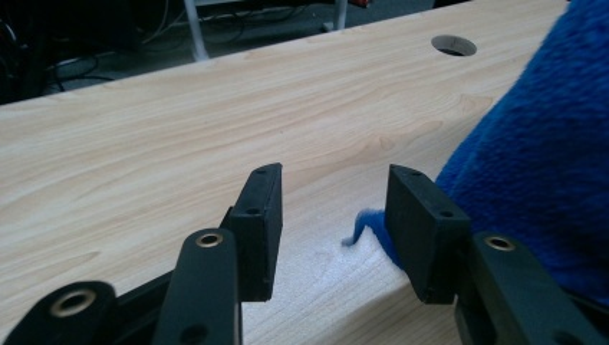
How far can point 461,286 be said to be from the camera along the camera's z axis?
0.073 meters

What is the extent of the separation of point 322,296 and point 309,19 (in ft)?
6.374

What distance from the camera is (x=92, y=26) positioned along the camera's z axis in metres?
1.275

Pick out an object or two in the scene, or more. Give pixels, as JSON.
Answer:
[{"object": "cloth", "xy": [532, 166]}]

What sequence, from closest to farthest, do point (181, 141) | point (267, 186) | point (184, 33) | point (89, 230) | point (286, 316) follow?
point (267, 186) < point (286, 316) < point (89, 230) < point (181, 141) < point (184, 33)

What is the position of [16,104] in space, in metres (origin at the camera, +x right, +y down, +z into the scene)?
(-0.240, -0.057, 0.258)

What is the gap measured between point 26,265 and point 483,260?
220 millimetres

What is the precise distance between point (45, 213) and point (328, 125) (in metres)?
0.201

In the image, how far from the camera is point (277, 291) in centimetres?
16.5

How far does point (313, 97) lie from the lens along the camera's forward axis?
278 mm

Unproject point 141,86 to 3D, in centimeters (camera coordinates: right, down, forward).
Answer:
(-14.8, -7.8, 28.0)

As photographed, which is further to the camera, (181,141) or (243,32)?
(243,32)

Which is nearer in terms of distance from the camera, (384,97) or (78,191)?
(78,191)

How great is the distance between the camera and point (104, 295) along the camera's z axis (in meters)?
0.057

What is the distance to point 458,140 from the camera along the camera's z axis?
247 mm

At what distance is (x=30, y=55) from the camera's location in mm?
1265

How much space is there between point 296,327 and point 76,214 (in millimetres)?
151

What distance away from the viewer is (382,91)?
0.286 m
